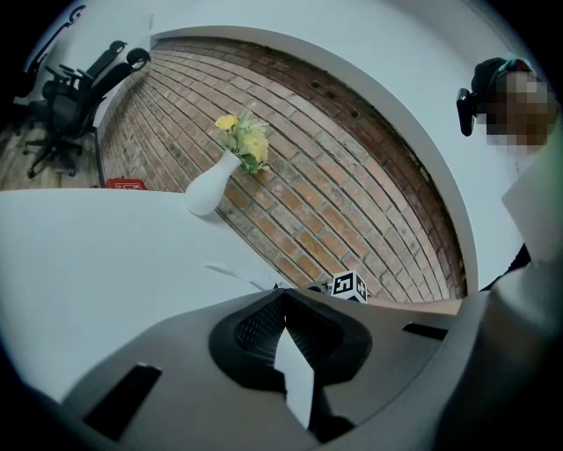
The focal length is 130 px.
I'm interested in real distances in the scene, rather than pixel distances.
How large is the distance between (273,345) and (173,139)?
763 mm

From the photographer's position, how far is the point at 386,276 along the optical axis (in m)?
0.424

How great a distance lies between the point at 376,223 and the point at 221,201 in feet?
1.807

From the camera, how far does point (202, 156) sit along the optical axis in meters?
0.434

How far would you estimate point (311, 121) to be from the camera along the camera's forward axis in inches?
15.11

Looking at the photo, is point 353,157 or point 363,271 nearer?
point 353,157

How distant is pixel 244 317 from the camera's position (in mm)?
63

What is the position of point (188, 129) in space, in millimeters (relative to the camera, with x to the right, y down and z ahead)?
(-399, -408, 425)

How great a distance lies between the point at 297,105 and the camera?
37.9 centimetres

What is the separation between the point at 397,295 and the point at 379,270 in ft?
0.602

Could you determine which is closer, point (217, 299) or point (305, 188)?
point (217, 299)

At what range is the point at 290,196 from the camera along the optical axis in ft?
1.393

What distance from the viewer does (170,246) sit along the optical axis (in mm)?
205

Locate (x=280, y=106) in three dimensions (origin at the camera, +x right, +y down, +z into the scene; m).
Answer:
(-0.007, -0.427, 0.386)

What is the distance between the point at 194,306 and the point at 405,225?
2.125ft

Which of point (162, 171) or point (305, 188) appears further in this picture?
point (162, 171)

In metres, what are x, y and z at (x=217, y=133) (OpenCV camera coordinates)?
(-0.245, -0.346, 0.418)

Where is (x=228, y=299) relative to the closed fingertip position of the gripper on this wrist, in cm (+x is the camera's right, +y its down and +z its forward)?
(-11.0, 8.8, 11.3)

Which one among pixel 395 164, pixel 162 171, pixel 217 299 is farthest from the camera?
pixel 162 171

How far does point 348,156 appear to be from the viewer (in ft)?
1.274

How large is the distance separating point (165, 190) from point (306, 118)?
641 mm

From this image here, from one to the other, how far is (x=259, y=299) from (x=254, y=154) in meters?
0.338

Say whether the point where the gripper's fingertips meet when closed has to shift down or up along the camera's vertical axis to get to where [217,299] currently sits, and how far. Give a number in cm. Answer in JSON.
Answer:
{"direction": "down", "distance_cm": 8.0}

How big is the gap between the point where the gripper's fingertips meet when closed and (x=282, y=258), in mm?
349

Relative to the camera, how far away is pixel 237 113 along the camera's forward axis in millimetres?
402

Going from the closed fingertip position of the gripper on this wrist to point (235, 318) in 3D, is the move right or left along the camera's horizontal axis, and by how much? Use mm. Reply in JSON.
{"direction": "left", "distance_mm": 34}

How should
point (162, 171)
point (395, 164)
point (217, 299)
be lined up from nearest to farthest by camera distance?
point (217, 299), point (395, 164), point (162, 171)
